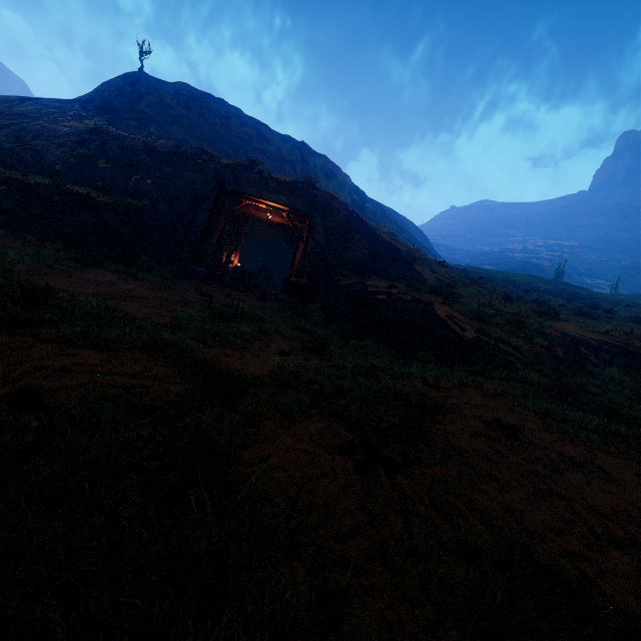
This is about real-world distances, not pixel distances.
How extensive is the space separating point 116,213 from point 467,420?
1554 cm

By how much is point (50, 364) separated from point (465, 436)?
462cm

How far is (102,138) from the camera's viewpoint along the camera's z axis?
21875mm

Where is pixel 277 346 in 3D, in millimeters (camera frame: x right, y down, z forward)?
(-941, 565, 7086)

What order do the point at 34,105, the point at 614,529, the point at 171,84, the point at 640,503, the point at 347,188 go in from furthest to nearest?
the point at 347,188 > the point at 171,84 > the point at 34,105 > the point at 640,503 > the point at 614,529

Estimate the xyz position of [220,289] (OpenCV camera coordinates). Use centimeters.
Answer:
(-447, -137, 1437)

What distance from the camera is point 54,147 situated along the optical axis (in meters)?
18.7

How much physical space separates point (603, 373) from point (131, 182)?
23.4 meters

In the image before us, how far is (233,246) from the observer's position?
2069 cm

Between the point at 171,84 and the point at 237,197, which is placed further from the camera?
the point at 171,84

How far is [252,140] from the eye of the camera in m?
43.4

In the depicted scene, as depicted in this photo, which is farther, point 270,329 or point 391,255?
point 391,255

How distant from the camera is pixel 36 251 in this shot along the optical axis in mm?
10000

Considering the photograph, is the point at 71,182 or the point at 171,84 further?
the point at 171,84

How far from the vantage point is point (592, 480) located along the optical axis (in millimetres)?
3832

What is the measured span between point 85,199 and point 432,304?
14726mm

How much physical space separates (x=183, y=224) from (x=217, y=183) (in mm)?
3731

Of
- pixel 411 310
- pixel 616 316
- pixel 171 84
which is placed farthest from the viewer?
pixel 171 84

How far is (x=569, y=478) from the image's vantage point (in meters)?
3.68

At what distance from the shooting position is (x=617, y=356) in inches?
496

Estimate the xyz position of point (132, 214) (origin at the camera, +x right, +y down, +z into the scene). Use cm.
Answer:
(-865, -487, 1477)

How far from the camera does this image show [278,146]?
46.8 meters

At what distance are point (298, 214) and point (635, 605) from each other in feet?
53.7
